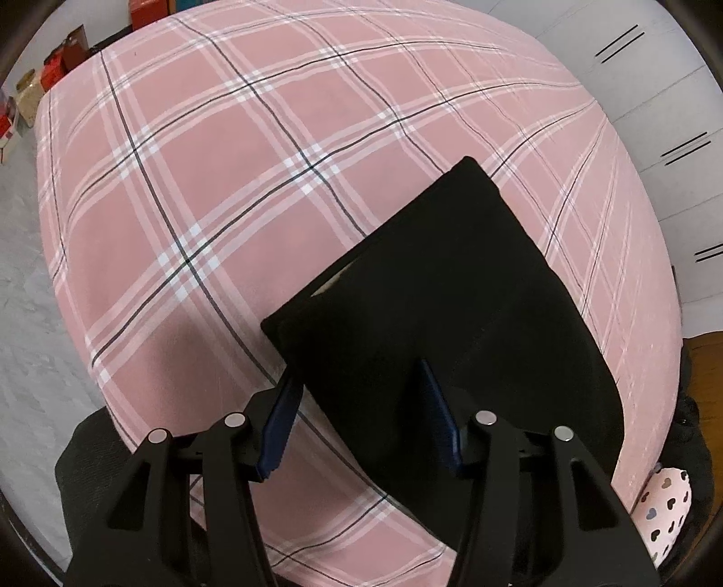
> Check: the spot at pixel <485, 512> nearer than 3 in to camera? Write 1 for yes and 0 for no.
1
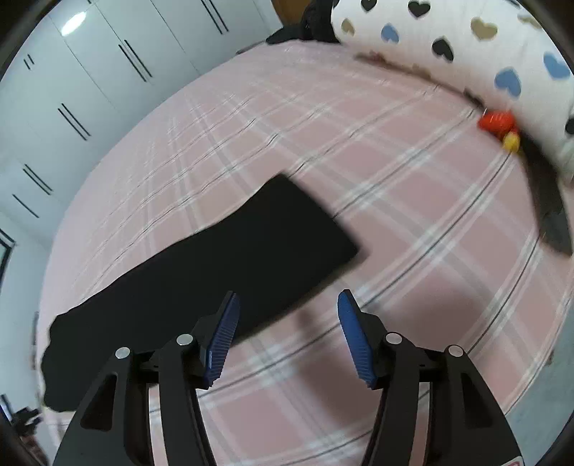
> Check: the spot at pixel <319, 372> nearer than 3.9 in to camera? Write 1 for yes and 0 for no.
0
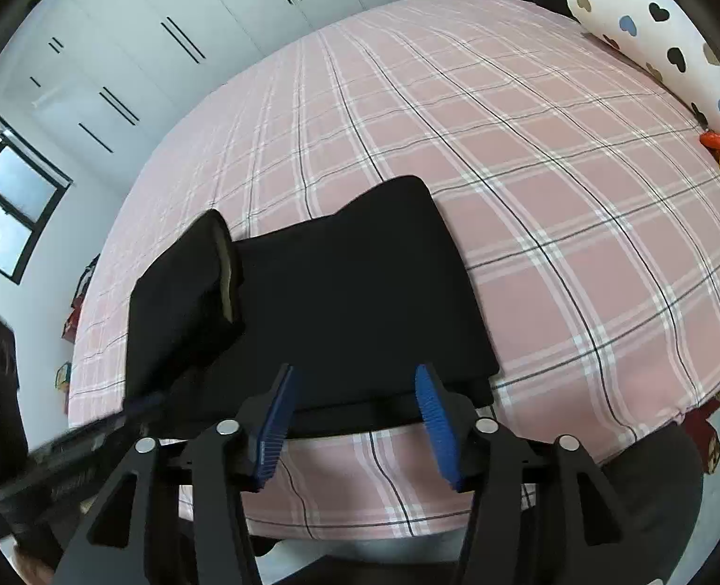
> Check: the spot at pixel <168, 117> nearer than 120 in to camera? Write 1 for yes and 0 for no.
1
